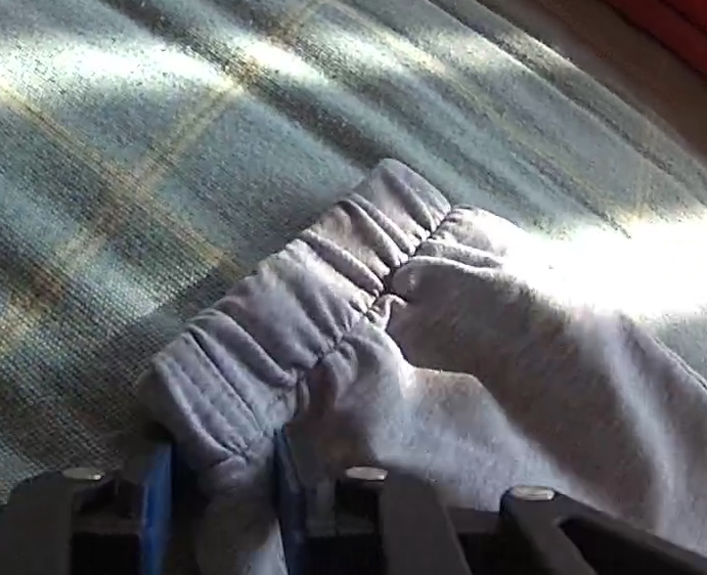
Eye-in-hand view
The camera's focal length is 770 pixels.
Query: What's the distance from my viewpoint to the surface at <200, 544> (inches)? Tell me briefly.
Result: Roughly 5.4 inches.
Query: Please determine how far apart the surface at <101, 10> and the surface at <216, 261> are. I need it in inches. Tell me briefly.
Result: Estimated: 4.2 inches.
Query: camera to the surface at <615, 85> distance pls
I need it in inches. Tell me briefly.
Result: Approximately 13.7 inches.
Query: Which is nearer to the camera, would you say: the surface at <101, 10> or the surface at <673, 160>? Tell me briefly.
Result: Closer: the surface at <101, 10>
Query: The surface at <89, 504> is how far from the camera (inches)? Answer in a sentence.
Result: That's 3.8 inches.
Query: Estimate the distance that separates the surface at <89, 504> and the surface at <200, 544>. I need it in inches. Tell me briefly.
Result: About 1.8 inches.
